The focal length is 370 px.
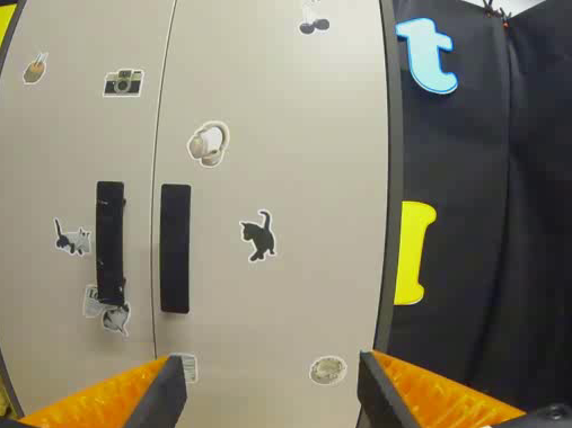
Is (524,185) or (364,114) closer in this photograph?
(364,114)

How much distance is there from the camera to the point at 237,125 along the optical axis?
34.8cm

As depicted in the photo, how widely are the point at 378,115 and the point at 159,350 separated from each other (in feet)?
1.221

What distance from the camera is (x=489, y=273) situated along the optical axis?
0.836 m

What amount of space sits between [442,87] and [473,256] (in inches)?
19.26

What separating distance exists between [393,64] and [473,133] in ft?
1.972

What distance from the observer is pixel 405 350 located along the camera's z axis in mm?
849

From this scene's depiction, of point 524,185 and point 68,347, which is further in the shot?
point 524,185

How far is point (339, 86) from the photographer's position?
34.4cm

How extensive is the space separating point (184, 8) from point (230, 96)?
14.4 centimetres

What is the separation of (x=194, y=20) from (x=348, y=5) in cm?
17.4

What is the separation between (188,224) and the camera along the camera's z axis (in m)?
0.326

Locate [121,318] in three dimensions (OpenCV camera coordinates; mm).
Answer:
(-184, 136, 363)

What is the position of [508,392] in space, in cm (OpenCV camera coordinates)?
(59.2, 54.2, 71.2)

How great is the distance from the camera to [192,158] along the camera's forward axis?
35.0cm

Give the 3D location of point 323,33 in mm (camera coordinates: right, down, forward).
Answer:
(42, -218, 341)

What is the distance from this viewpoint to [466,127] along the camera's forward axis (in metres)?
0.811

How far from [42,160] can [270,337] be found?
0.344 meters

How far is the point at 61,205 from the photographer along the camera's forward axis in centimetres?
35.1

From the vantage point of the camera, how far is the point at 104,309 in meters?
0.362
